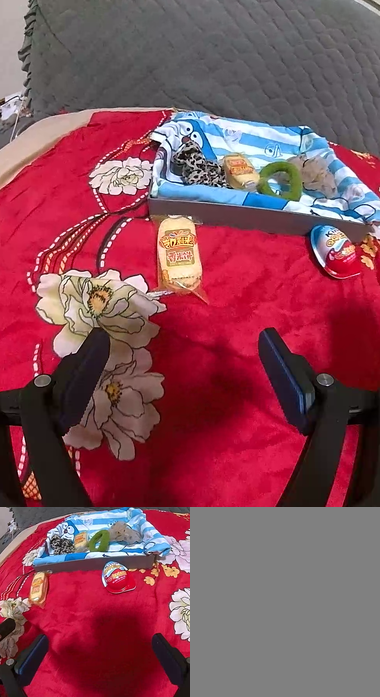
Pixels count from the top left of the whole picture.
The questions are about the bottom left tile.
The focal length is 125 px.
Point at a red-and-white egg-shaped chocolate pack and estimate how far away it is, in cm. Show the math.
Position in the image: (117, 577)
Edges: (114, 561), (121, 592)
Size in the image = sqrt((121 - 114)**2 + (592 - 561)**2) = 32 px
Actual size ~ 5.9 cm
Depth = focal length * actual size / size in the image = 125 * 5.9 / 32 = 23.0 cm
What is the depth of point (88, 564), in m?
0.27
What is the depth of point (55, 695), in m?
0.15
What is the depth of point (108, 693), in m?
0.14
